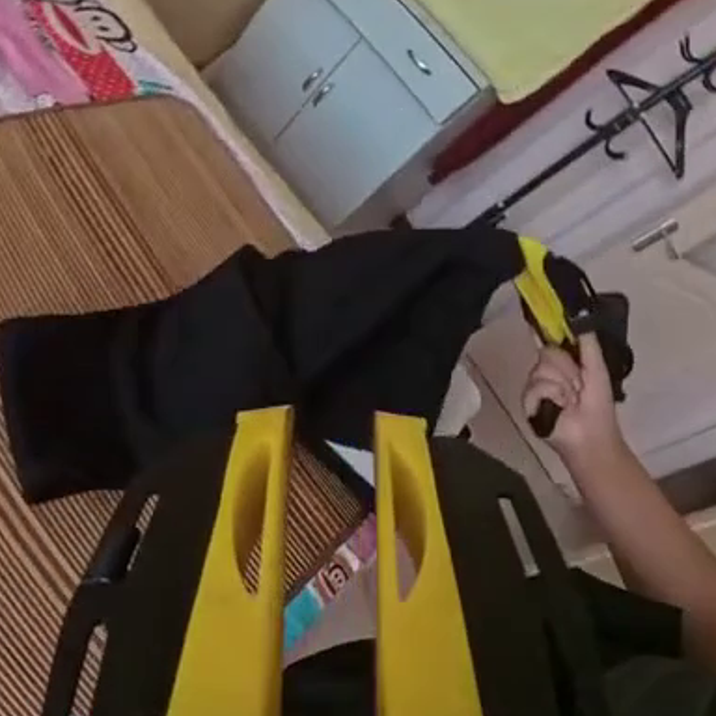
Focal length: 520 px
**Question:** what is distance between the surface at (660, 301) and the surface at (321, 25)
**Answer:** 1.67 m

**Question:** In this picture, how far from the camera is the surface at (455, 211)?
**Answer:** 2.07 m

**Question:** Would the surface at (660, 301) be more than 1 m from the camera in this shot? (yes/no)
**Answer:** Yes

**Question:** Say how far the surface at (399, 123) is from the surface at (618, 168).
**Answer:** 0.82 m

